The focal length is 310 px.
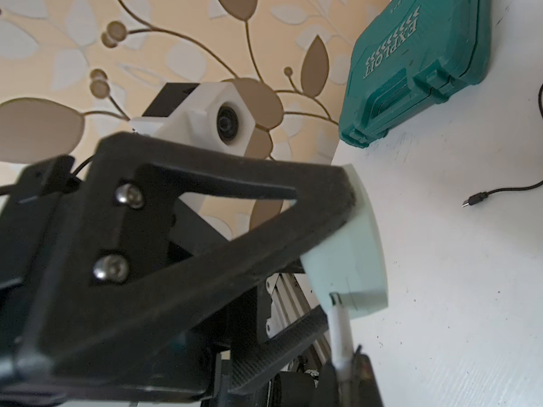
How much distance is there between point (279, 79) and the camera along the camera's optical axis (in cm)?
62.6

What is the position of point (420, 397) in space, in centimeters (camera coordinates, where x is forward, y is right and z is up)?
(25.3, 13.5, -16.4)

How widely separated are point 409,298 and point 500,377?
11.3 centimetres

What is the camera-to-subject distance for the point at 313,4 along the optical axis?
1.970 ft

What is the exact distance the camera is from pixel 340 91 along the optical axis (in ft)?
2.142

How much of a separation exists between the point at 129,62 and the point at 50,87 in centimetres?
11.9

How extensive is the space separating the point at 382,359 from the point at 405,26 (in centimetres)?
37.9

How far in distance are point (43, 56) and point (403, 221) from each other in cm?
58.6

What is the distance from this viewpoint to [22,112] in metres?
0.574

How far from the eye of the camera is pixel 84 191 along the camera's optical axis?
0.309ft

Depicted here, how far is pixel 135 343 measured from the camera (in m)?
0.081

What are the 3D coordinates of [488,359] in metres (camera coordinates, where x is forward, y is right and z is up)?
(0.202, 0.165, -0.112)

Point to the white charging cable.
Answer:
[338,333]

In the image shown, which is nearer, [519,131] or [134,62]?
[519,131]

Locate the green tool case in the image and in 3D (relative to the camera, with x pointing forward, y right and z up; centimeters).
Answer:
[416,44], at (32.3, 16.8, 17.2)

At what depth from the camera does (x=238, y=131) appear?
0.635 ft

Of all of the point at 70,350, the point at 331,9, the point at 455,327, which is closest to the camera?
the point at 70,350

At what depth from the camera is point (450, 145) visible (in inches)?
11.77
